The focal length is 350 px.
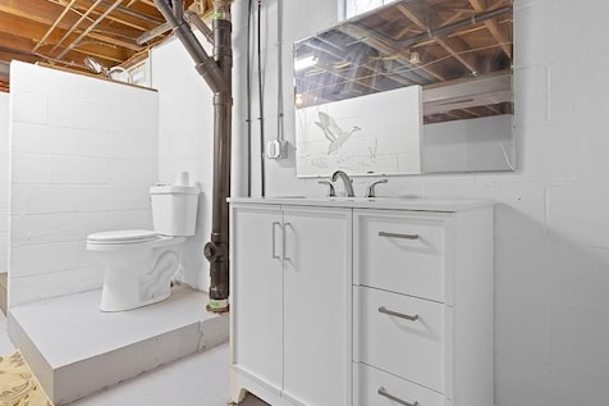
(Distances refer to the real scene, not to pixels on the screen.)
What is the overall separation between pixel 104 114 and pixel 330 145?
2.09 m

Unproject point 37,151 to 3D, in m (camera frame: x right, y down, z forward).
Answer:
(-2.01, -0.39, 2.45)

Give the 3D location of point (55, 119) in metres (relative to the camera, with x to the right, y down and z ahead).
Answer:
(-1.93, -0.65, 2.53)

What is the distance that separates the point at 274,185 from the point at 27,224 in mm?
1871

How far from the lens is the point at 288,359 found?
144 centimetres

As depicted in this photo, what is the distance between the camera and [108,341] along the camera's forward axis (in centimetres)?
183

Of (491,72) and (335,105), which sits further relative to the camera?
(335,105)

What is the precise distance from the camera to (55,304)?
2399mm

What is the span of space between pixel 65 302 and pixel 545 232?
291 cm

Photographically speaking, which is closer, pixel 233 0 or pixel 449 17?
pixel 449 17

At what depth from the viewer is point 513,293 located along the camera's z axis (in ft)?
4.67

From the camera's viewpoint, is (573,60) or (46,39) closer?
(573,60)

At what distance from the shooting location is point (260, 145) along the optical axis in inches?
90.1

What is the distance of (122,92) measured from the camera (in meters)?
2.90

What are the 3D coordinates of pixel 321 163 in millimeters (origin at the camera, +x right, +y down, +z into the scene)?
(87, -221, 1932)

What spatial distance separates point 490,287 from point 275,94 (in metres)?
1.56

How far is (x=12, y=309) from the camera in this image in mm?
2279

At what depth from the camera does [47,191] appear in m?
2.51

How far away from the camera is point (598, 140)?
1261mm

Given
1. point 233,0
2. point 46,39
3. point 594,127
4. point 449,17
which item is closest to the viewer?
point 594,127

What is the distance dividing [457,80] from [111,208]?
8.97 feet

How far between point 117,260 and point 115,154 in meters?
1.12

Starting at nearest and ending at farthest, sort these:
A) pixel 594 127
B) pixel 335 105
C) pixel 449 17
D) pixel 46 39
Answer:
pixel 594 127 → pixel 449 17 → pixel 335 105 → pixel 46 39
